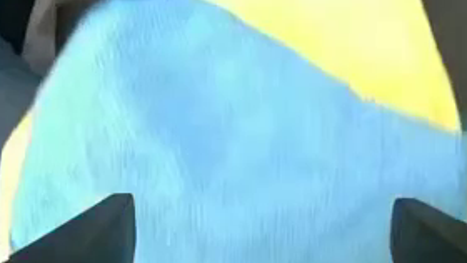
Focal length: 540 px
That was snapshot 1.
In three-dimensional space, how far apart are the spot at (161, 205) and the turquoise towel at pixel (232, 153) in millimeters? Approx. 29 mm.
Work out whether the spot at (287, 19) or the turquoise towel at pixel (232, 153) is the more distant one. The spot at (287, 19).
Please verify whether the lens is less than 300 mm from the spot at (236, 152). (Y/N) Y.
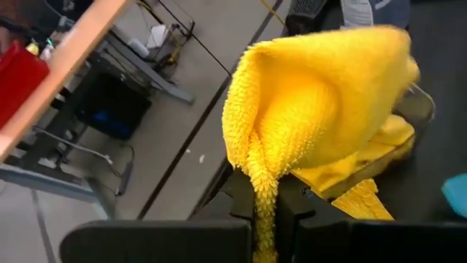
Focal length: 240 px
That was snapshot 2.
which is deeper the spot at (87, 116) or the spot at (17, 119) The spot at (87, 116).
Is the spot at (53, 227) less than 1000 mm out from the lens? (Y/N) N.
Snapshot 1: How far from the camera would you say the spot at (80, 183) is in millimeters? Approx. 183 mm.
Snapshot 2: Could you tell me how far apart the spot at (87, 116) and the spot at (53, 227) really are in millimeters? Approx. 1292 mm.
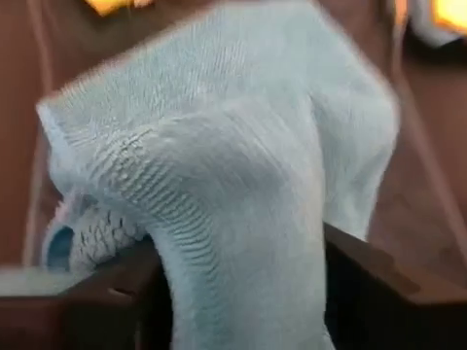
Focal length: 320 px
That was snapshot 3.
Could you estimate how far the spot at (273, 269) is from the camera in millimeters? Approx. 77 mm.
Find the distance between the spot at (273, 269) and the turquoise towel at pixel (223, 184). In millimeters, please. Approx. 24 mm.
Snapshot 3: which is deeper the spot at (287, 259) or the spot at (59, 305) The spot at (287, 259).
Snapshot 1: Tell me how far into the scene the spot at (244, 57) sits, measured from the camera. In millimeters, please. Approx. 174 mm.
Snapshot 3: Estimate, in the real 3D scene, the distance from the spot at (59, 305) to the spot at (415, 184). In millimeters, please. Approx. 262 mm.
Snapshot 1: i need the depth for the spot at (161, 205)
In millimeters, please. Approx. 174 mm.
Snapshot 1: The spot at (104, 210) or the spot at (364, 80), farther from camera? The spot at (364, 80).
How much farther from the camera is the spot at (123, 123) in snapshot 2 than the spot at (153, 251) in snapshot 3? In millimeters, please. 2396 mm.
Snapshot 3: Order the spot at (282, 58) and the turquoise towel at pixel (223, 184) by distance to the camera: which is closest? The turquoise towel at pixel (223, 184).
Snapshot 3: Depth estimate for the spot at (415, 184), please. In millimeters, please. Approx. 245 mm.
